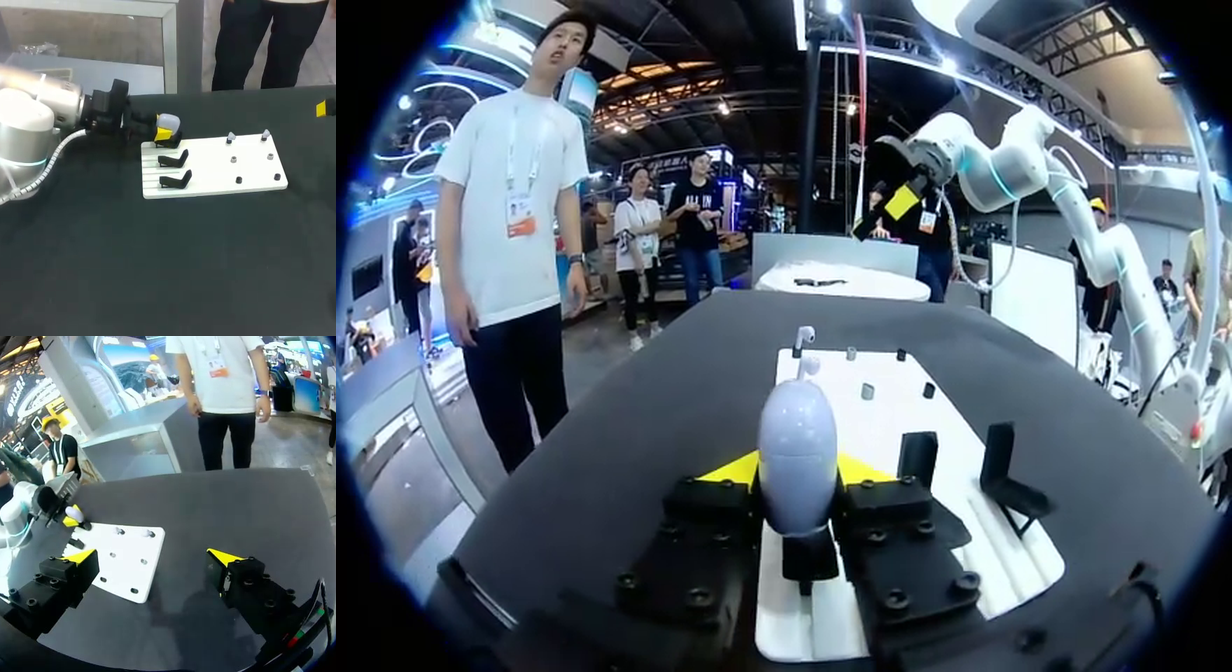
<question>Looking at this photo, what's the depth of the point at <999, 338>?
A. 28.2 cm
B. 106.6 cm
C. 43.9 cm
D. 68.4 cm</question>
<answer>C. 43.9 cm</answer>
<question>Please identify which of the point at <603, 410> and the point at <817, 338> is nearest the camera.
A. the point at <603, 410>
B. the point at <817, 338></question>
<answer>A. the point at <603, 410></answer>
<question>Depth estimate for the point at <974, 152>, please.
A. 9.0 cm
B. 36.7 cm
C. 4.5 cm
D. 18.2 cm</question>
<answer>B. 36.7 cm</answer>
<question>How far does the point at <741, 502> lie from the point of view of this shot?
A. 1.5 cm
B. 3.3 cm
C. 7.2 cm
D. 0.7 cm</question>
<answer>C. 7.2 cm</answer>
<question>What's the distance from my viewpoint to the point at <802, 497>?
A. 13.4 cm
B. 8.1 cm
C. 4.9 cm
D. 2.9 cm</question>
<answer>B. 8.1 cm</answer>
